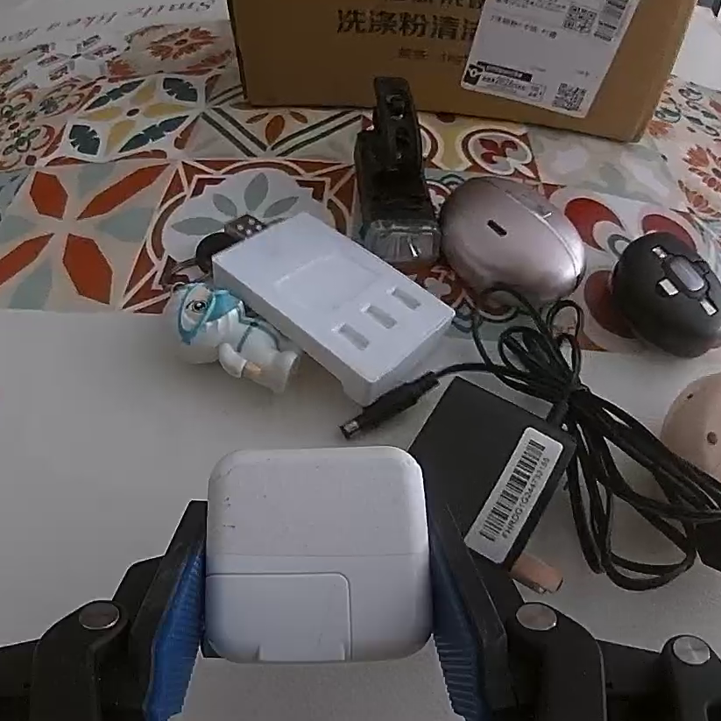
**To separate the black power adapter from the white charger cube at pixel <319, 560> by inserting the gripper between them, on which side of the white charger cube at pixel <319, 560> does it enter in the image, right or left?
1: left
2: right**
2: right

**Would pushing the white USB hub away from the black power adapter send it rightward in this image?
1: yes
2: no**
2: no

**Which way, right or left, should the view swing so the shot moves off the grey mouse and onto the white USB hub?
1: right
2: left**
2: left

**If someone pokes the left side of the grey mouse from the camera's perspective, does it slide farther or closer with respect to the white charger cube at pixel <319, 560>?
1: closer
2: farther**
2: farther

**Plotting raw top-origin pixel (x, y) centers on a standard y-up chart, which point sits nearer the chart's top, the white USB hub or the white charger cube at pixel <319, 560>?
1: the white charger cube
2: the white USB hub**
1: the white charger cube

**If someone said the white USB hub is nearer the camera than the white charger cube at pixel <319, 560>, would they be right or wrong?
1: right
2: wrong**
2: wrong

